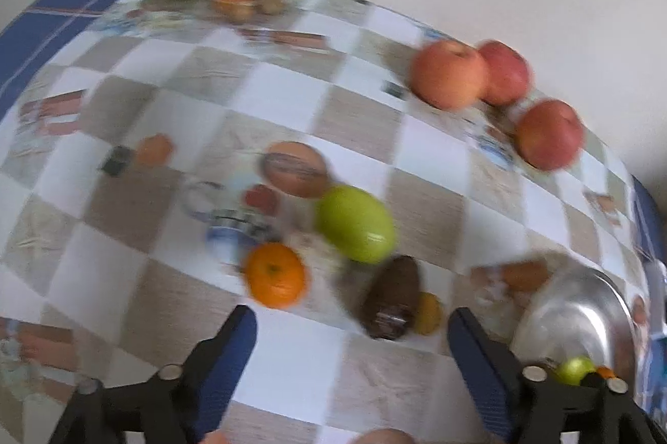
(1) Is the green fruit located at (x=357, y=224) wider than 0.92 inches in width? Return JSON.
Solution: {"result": true}
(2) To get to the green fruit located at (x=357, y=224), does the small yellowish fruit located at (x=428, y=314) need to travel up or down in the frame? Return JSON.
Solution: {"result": "up"}
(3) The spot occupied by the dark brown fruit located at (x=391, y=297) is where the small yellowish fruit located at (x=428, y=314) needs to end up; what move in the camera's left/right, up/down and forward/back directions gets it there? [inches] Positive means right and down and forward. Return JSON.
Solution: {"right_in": -0.9, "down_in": -0.5, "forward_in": -0.4}
